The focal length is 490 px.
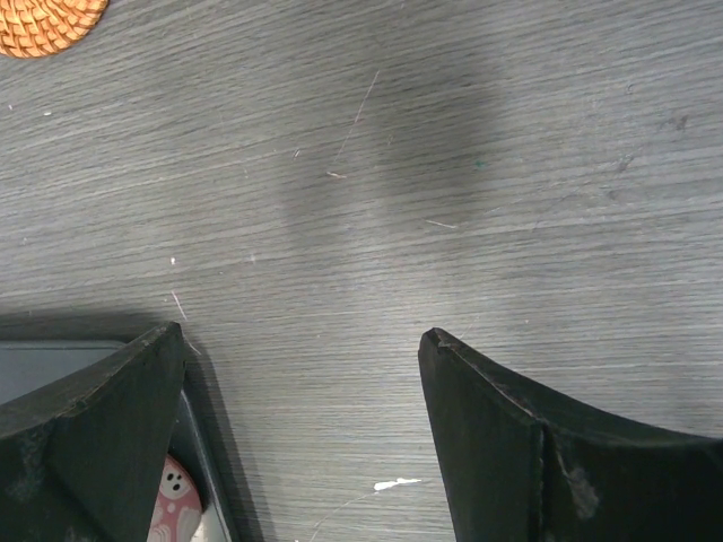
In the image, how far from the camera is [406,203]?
7.97 inches

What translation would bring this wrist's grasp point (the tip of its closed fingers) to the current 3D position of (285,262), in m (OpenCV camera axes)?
(-0.017, -0.024, 0.076)

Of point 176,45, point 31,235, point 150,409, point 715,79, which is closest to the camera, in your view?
point 150,409

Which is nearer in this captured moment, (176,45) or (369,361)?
(176,45)

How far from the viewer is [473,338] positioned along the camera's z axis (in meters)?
0.220

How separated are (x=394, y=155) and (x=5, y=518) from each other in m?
0.169

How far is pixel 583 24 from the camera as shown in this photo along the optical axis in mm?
168

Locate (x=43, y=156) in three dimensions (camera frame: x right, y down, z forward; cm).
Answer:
(-15.8, -5.7, 22.7)

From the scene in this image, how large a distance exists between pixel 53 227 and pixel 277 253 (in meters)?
0.127

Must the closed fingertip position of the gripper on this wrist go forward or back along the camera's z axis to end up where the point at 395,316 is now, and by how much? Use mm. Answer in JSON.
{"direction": "forward", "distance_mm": 75}

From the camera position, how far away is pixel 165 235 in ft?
0.759

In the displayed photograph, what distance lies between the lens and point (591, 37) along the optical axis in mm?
169

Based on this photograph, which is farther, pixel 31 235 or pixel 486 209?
pixel 31 235

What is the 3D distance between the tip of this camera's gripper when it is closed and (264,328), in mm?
98

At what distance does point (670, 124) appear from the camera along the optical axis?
0.174 m

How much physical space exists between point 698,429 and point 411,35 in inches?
7.75

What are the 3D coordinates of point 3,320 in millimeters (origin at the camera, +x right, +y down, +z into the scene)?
(-220, 30, 278)

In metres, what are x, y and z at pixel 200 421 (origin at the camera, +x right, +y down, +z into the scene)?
(-0.092, 0.086, 0.270)

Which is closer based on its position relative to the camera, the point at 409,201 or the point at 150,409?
the point at 150,409

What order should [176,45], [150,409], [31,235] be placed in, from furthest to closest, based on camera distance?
[31,235] > [176,45] > [150,409]

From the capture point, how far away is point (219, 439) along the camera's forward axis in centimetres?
27.9

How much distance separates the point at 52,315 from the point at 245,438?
0.135m

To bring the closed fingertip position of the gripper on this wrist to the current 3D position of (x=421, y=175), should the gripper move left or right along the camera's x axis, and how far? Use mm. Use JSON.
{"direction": "right", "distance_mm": 42}

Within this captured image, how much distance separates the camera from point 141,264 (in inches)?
9.47

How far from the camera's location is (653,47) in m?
0.167

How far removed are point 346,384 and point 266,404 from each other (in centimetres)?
5.0

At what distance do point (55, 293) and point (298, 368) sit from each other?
14.7cm
